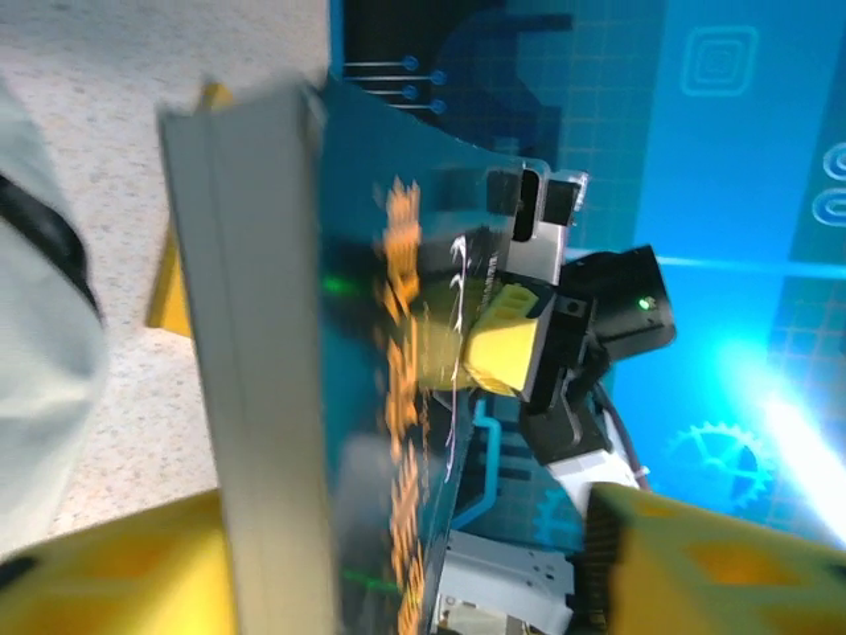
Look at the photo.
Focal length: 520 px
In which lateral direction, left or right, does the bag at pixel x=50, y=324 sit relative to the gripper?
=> Left.
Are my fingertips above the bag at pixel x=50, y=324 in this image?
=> No.
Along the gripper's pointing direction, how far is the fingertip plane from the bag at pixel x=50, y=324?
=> Approximately 13.9 centimeters.
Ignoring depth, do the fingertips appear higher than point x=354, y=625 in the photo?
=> Yes.
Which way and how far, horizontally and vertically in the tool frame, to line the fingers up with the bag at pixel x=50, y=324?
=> 17.7 centimeters left / 3.8 centimeters down.
